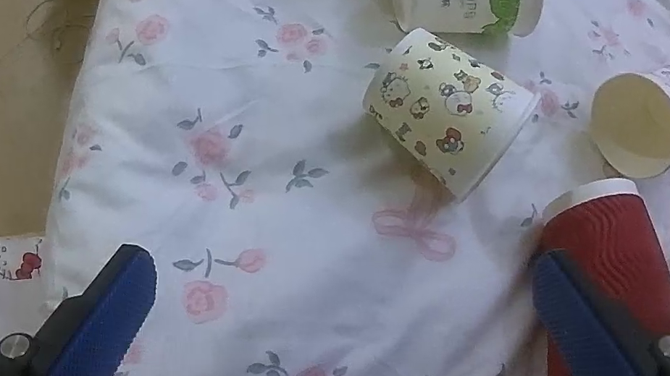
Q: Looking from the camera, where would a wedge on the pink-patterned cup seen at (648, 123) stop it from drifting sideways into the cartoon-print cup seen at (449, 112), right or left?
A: Left.
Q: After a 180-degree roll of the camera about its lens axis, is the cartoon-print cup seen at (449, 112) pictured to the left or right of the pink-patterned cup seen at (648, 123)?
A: Right.
